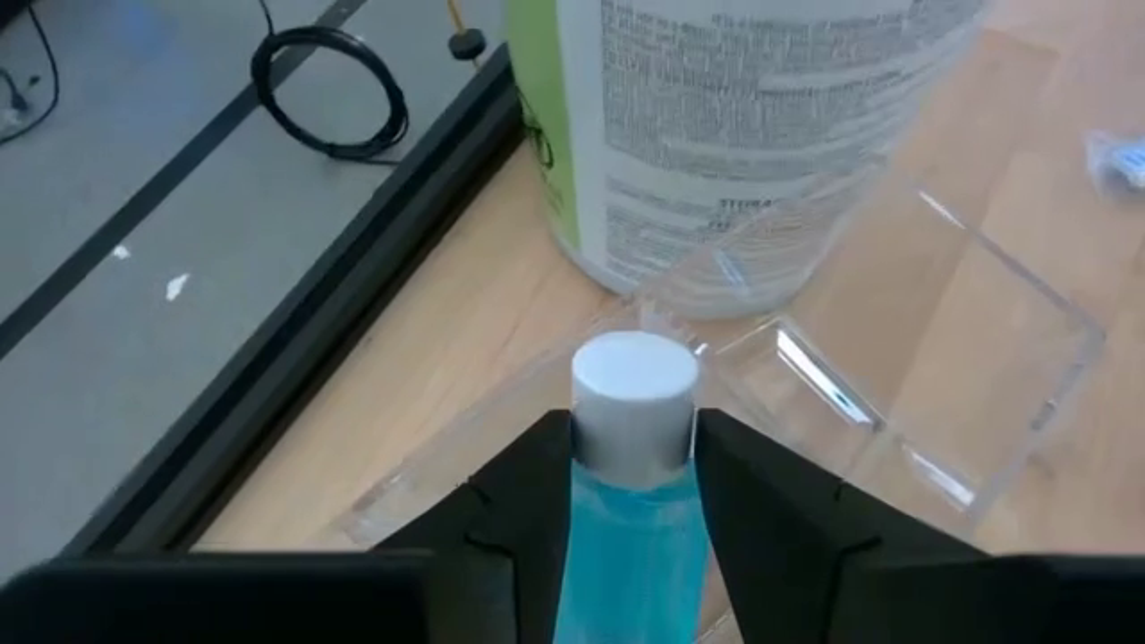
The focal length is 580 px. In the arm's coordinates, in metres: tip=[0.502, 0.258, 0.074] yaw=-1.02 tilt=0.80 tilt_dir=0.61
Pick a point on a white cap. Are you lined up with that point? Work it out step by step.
White cap: pixel (630, 392)
Going straight down, the gripper lands at: (630, 428)
Offset right in the picture ≈ 0.000 m
Offset up in the picture ≈ 0.002 m
Picture right, in the arm's axes = (cos(yaw), sin(yaw)) = (cos(-1.02), sin(-1.02)) = (0.523, -0.852)
Picture up, in the arm's axes = (-sin(yaw), cos(yaw)) = (0.852, 0.523)
Move = offset right × picture right + offset up × picture up = 0.000 × (0.523, -0.852) + 0.002 × (0.852, 0.523) = (0.002, 0.001) m
Goal = tip + move = (0.502, 0.258) + (0.002, 0.001) = (0.504, 0.259) m
Distance to move = √(0.002² + 0.001²) = 0.002 m
Lined up (within 0.02 m)? 0.002 < 0.02, so yes
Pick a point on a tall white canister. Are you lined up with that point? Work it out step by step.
Tall white canister: pixel (752, 126)
Going straight down, the gripper lands at: (630, 428)
Offset right in the picture ≈ 0.023 m
Offset up in the picture ≈ 0.049 m
Picture right, in the arm's axes = (cos(yaw), sin(yaw)) = (cos(-1.02), sin(-1.02)) = (0.523, -0.852)
Picture up, in the arm's axes = (-sin(yaw), cos(yaw)) = (0.852, 0.523)
Move = offset right × picture right + offset up × picture up = 0.023 × (0.523, -0.852) + 0.049 × (0.852, 0.523) = (0.054, 0.006) m
Goal = tip + move = (0.502, 0.258) + (0.054, 0.006) = (0.556, 0.264) m
Distance to move = √(0.054² + 0.006²) = 0.054 m
Lined up (within 0.02 m)? 0.054 ≥ 0.02, so no
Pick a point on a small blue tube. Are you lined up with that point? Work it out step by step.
Small blue tube: pixel (627, 510)
Going straight down, the gripper lands at: (630, 428)
Offset right in the picture ≈ -0.002 m
Offset up in the picture ≈ -0.014 m
Picture right, in the arm's axes = (cos(yaw), sin(yaw)) = (cos(-1.02), sin(-1.02)) = (0.523, -0.852)
Picture up, in the arm's axes = (-sin(yaw), cos(yaw)) = (0.852, 0.523)
Move = offset right × picture right + offset up × picture up = -0.002 × (0.523, -0.852) + (-0.014) × (0.852, 0.523) = (-0.013, -0.006) m
Goal = tip + move = (0.502, 0.258) + (-0.013, -0.006) = (0.489, 0.252) m
Distance to move = √((-0.013)² + (-0.006)²) = 0.014 m
Lined up (within 0.02 m)? 0.014 < 0.02, so yes
